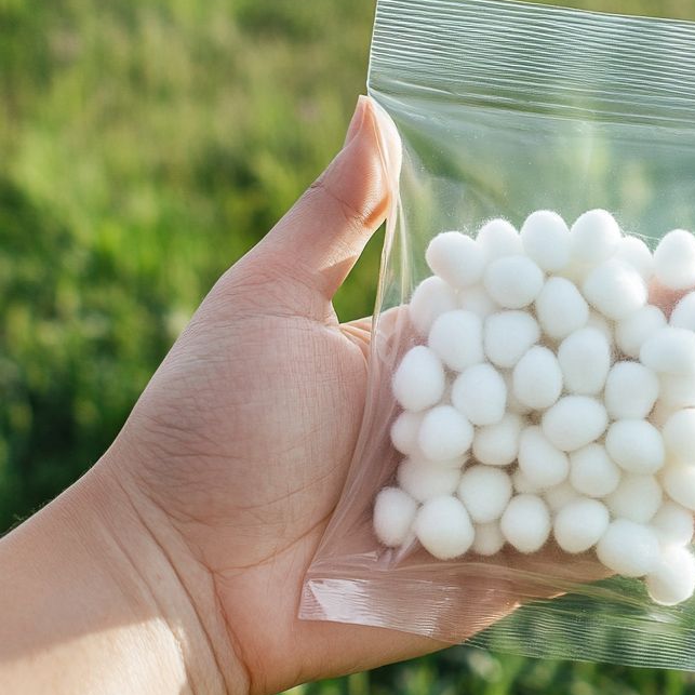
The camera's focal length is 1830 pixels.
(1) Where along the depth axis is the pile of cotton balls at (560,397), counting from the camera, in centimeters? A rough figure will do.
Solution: I'd say 42 centimeters.
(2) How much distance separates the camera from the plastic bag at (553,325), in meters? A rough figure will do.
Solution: The camera is 0.42 meters from the plastic bag at (553,325).
